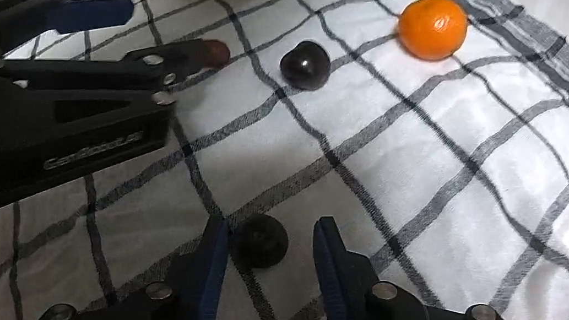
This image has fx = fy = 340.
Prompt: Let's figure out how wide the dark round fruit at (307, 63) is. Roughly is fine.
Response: Maybe 1 inch.

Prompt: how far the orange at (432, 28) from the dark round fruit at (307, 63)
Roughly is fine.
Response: It comes to 3 inches.

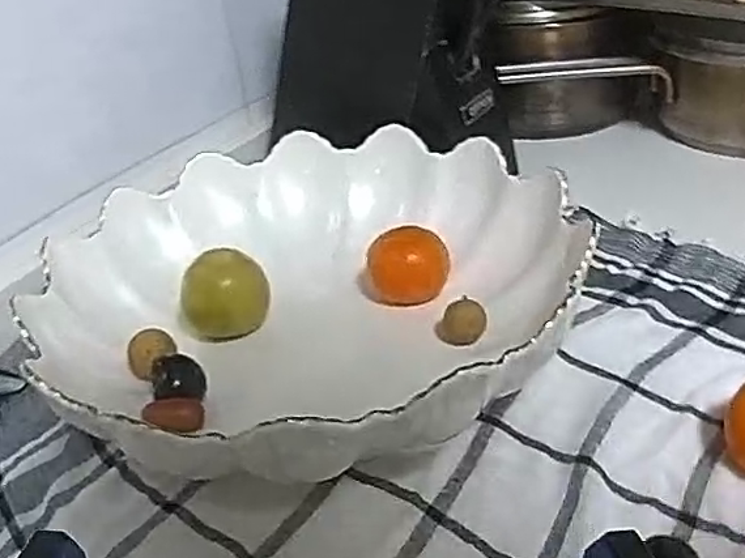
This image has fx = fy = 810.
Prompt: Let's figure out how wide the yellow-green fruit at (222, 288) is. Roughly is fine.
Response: Maybe 2 inches.

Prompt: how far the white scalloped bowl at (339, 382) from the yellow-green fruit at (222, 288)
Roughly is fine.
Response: It comes to 3 inches.

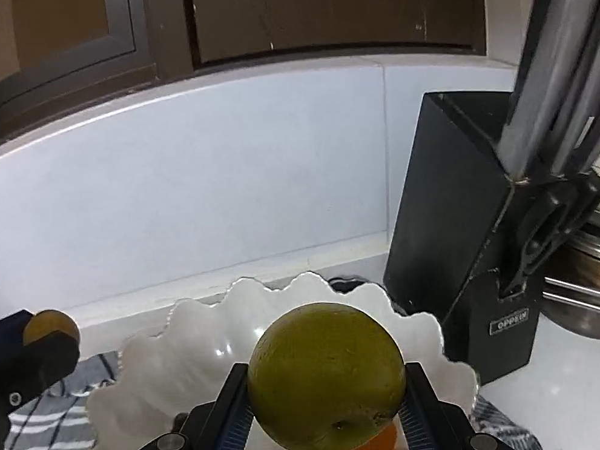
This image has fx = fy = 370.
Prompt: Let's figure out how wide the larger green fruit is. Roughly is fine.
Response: Maybe 2 inches.

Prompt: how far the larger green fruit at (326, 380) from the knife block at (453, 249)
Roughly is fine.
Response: It comes to 7 inches.

